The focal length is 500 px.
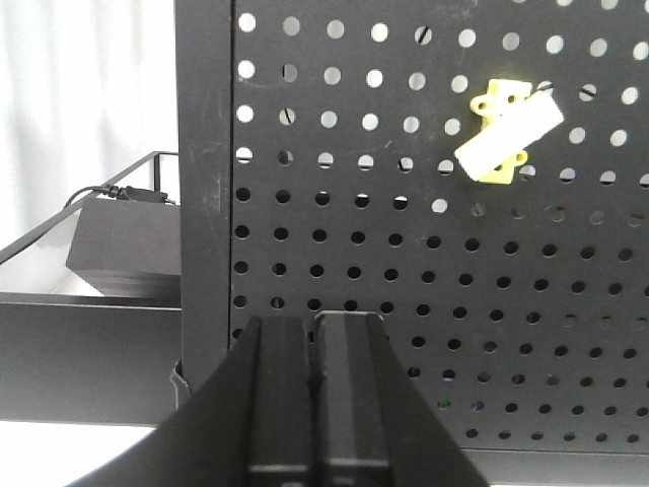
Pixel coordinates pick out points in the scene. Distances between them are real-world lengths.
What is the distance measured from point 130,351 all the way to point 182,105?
134mm

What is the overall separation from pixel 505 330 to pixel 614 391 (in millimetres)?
62

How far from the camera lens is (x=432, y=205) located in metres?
0.203

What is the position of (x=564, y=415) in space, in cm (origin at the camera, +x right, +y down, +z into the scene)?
(11.5, 8.9, 23.1)

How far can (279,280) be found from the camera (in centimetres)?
20.8

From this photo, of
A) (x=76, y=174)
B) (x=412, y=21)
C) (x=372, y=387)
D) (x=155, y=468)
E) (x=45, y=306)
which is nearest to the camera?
(x=155, y=468)

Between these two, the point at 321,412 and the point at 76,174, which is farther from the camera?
the point at 76,174

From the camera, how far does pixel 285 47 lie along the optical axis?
0.179 metres

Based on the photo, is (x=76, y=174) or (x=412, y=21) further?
(x=76, y=174)

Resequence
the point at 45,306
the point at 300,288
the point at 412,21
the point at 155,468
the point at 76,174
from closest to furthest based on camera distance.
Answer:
the point at 155,468 → the point at 412,21 → the point at 300,288 → the point at 45,306 → the point at 76,174

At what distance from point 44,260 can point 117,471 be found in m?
0.313

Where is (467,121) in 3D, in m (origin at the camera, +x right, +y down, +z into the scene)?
(0.058, -0.037, 0.187)

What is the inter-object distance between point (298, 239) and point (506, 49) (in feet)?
0.344

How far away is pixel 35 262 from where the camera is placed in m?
0.324

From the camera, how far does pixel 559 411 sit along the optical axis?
0.231 metres

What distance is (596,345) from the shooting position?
0.218 meters

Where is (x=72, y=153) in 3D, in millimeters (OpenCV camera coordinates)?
(-436, -122, 909)

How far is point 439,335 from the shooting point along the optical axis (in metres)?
0.217

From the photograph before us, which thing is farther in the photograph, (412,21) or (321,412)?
(412,21)

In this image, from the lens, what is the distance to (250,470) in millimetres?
67

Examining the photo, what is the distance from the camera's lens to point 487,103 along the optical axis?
0.593 ft

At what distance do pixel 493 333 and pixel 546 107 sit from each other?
9.8 cm

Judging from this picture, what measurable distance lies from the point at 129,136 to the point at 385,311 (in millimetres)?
802
